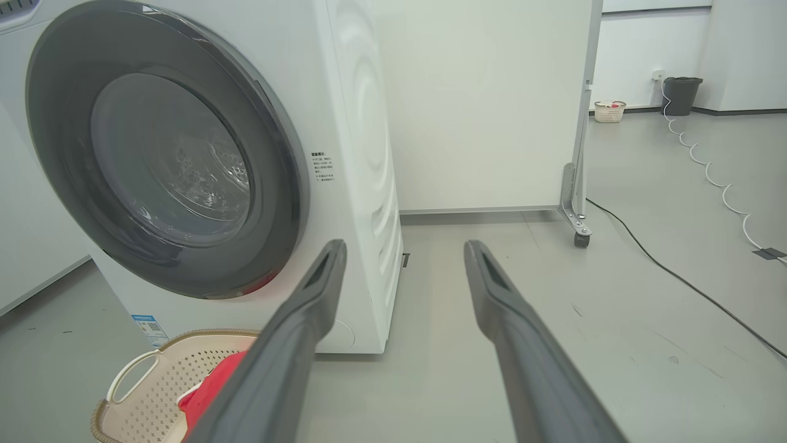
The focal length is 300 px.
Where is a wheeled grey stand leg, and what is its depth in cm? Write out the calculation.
Position in the image: (569, 171)
Opposite edges: (563, 173), (581, 246)
Size in pixels = √((581 - 563)² + (246 - 173)²) = 75 px
True size ≈ 23.2 cm
Depth = focal length × true size / size in pixels = 300 × 23.2 / 75 = 92.8 cm
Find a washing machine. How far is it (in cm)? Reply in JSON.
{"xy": [203, 103], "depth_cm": 39.9}
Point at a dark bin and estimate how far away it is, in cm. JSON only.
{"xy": [681, 87], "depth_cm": 196.6}
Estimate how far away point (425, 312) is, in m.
0.73
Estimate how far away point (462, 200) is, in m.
1.05
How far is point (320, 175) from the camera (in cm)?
43.7
